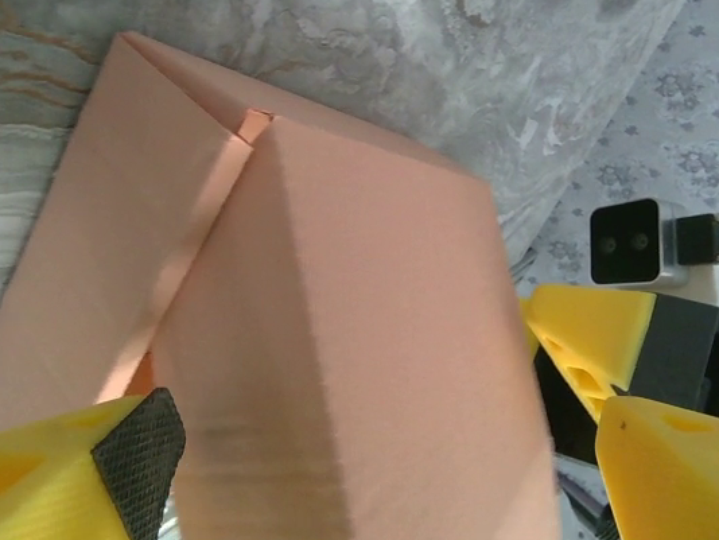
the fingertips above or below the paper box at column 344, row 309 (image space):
Below.
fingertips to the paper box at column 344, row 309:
0.023 meters.
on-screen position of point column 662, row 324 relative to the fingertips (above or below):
Above.
